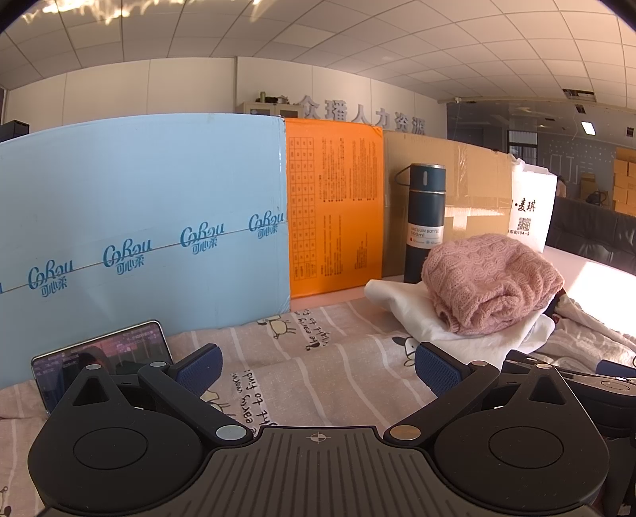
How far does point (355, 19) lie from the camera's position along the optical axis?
89.66 inches

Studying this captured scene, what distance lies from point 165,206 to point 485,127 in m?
7.092

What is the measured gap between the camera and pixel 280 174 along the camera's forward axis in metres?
0.365

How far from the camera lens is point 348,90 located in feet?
13.665

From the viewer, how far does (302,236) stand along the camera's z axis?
0.467 metres

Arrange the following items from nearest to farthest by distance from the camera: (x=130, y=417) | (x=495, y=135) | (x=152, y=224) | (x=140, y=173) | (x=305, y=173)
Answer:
1. (x=130, y=417)
2. (x=140, y=173)
3. (x=152, y=224)
4. (x=305, y=173)
5. (x=495, y=135)

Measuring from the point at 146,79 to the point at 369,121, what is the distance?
3593 millimetres

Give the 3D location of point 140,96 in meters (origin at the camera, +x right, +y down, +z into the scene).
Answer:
(-2.274, -2.250, 2.756)

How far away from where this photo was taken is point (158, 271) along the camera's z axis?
28.0cm

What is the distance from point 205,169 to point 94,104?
396.4 cm

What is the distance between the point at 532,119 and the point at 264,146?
695.9 centimetres

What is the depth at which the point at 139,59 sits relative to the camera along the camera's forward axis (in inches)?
99.76

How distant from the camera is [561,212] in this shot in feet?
4.478

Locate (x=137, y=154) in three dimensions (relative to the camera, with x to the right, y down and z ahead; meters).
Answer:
(-0.179, -0.118, 0.235)

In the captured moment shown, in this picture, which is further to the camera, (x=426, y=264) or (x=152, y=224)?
(x=426, y=264)

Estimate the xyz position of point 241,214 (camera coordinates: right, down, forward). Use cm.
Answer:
(-9.3, -7.1, 33.8)

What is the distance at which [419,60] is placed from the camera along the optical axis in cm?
325.1

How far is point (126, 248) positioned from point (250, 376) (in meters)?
0.177

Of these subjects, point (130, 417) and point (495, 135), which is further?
point (495, 135)

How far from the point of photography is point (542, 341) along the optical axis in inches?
11.44

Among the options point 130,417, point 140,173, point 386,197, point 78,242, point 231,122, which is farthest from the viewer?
point 386,197

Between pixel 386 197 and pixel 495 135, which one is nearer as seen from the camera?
pixel 386 197

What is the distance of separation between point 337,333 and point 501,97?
5987 mm
